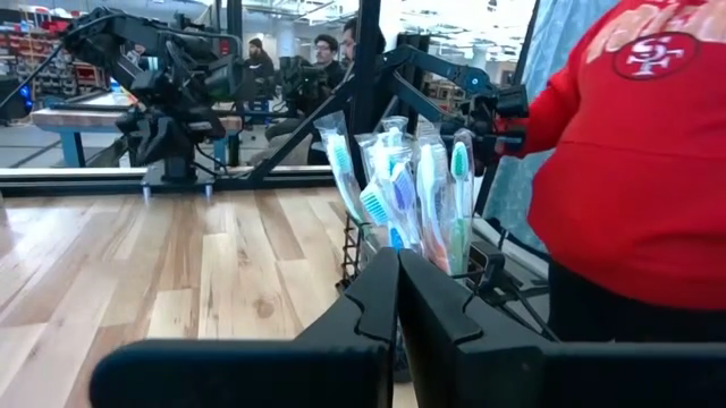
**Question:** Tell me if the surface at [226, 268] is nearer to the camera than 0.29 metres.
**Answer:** No.

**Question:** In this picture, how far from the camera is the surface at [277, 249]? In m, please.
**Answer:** 0.463 metres.

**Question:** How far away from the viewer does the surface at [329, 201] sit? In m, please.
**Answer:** 0.622 metres.

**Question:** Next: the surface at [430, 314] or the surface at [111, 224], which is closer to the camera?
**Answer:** The surface at [430, 314].

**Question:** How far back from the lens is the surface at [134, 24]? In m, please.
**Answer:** 0.530 metres.

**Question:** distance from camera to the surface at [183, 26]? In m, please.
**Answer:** 0.574 metres.

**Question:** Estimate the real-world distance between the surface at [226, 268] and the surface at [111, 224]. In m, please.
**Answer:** 0.207 metres.

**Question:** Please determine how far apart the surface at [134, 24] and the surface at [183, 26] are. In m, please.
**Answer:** 0.069 metres.

